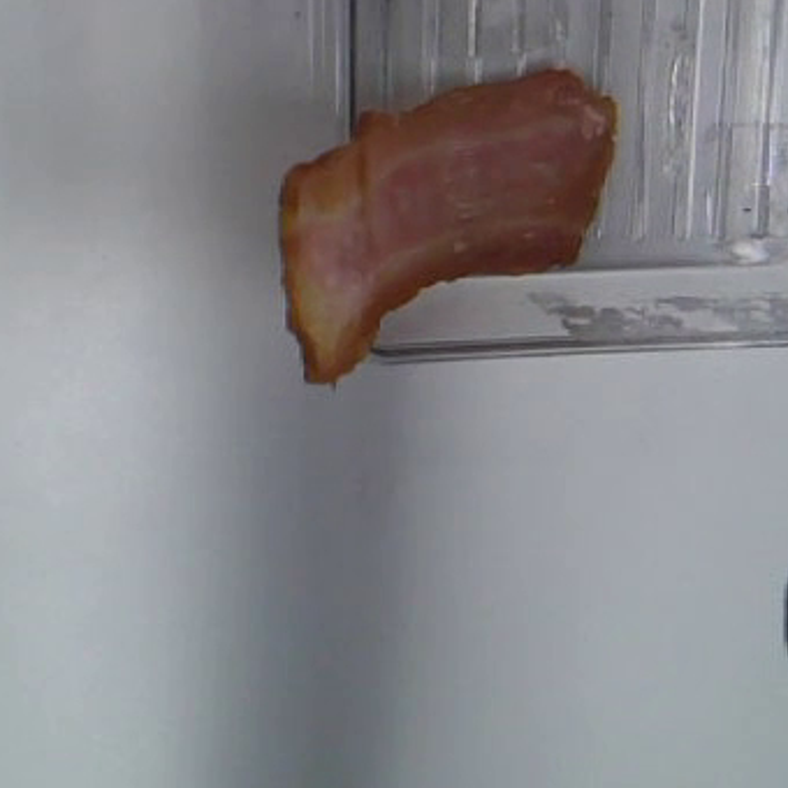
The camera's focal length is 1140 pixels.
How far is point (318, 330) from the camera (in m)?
0.20
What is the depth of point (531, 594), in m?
0.31
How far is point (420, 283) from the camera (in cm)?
27.0
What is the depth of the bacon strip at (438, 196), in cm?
29.3
